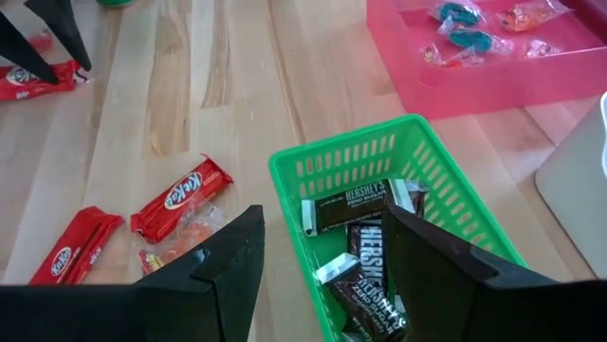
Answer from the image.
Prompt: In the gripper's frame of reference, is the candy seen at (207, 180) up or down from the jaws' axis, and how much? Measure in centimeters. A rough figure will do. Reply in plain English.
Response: The gripper's vertical error to the candy seen at (207, 180), expressed in its own frame, is 4 cm down.

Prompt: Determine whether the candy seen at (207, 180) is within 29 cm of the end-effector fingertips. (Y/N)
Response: Y.

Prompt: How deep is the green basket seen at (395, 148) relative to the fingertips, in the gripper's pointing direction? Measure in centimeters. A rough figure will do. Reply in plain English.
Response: Ignoring sideways offset, the green basket is ahead of the fingertips along the gripper's pointing direction by 13 cm.

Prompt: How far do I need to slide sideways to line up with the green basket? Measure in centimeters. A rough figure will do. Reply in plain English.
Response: Lining my fingers up with the green basket takes a sideways move of 6 cm right.

